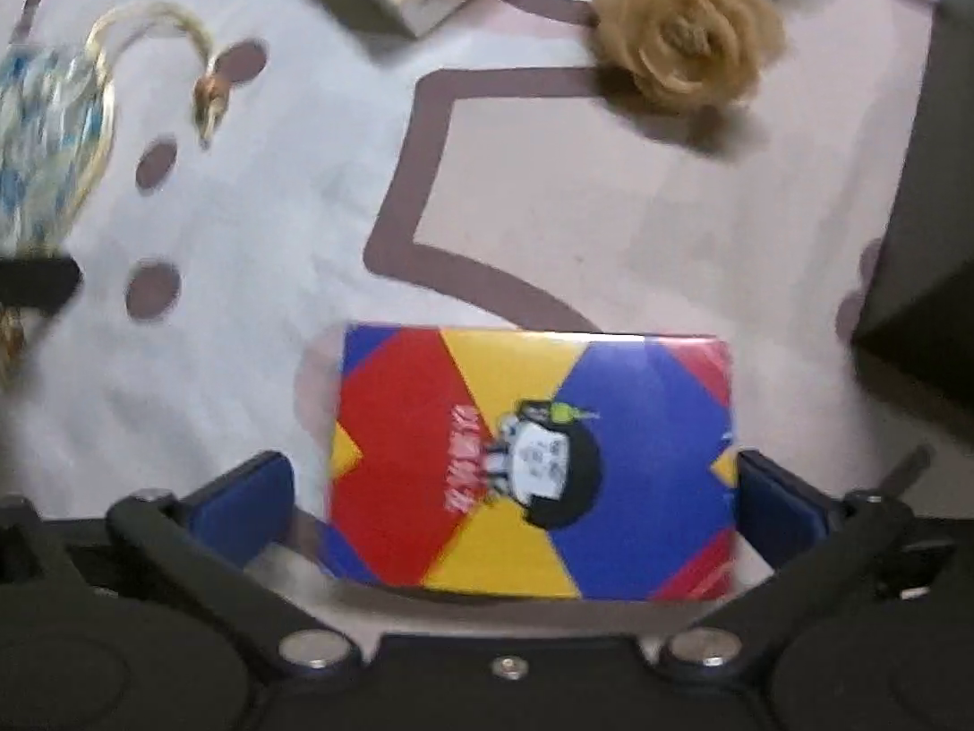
From where this photo was taken, how far away is the beige fabric flower? Report lengths in inches. Digits only. 6.5
how far is it the beige fabric flower located at (687,21) to the box located at (493,461)
Report lengths in inches. Digits only. 4.9
Longest side of the box located at (493,461) — how long? Report lengths in inches. Digits only. 2.9
